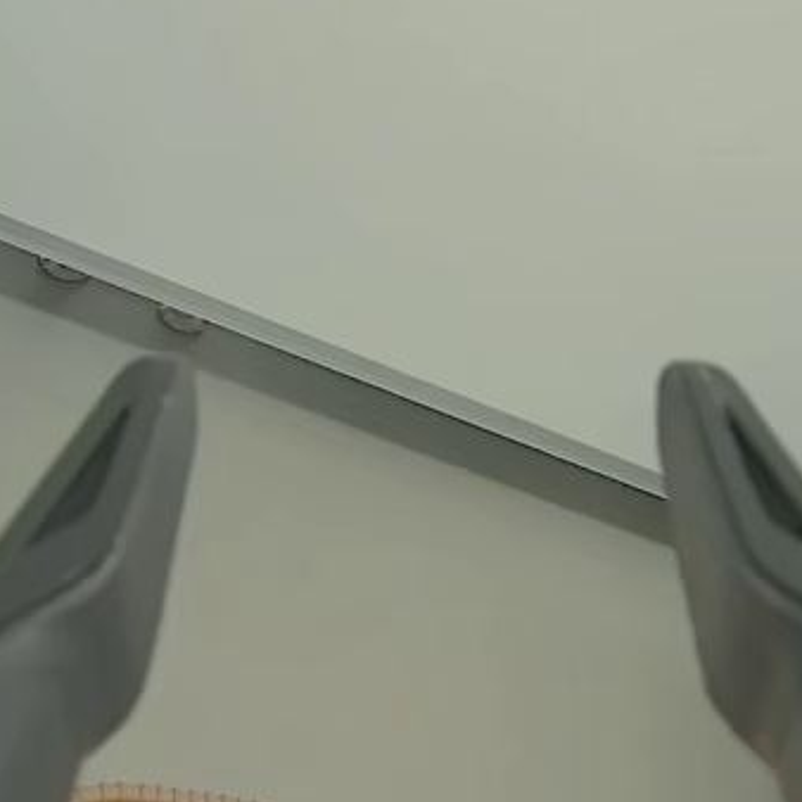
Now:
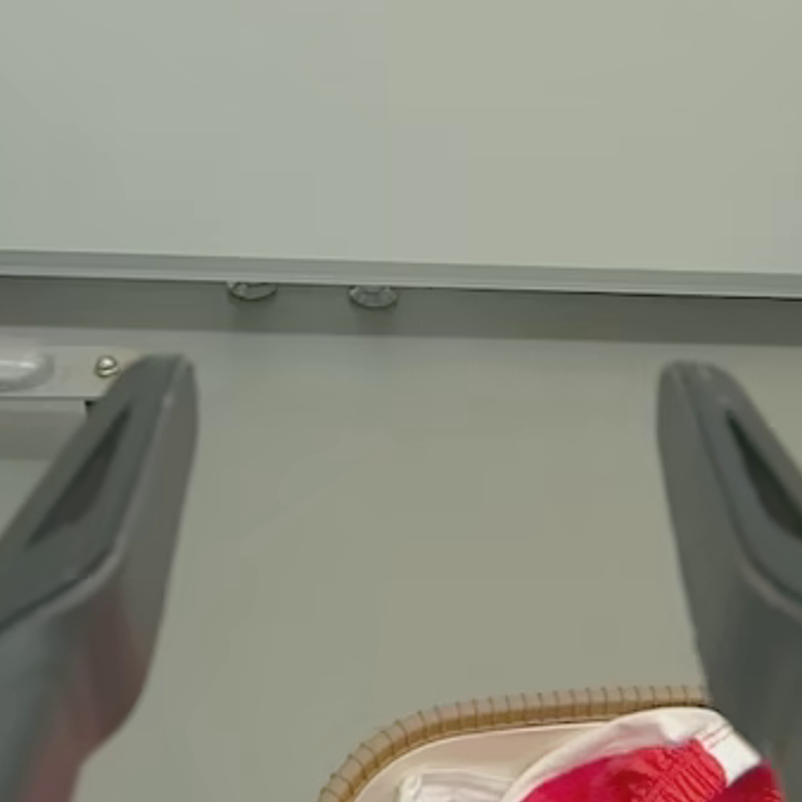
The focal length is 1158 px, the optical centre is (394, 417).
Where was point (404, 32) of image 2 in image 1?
[309, 96]
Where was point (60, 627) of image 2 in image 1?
on the gripper
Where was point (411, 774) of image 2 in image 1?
out of view
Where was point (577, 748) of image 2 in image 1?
out of view
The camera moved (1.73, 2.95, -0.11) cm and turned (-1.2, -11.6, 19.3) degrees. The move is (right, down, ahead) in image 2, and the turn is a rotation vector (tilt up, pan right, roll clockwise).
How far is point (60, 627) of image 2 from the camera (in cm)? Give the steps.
Match in image 1: it moves with the camera, so can't triangulate
Estimated depth ≈ 8.1 cm
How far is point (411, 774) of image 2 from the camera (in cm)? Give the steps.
Match in image 1: out of view, so can't triangulate
Estimated depth ≈ 44.6 cm
